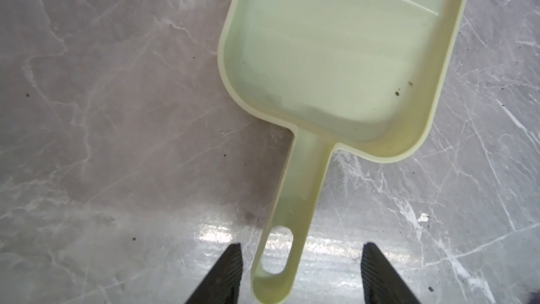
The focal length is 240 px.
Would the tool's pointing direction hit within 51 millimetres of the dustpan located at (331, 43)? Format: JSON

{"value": false}

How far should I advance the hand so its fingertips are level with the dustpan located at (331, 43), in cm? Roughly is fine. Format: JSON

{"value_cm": 9}

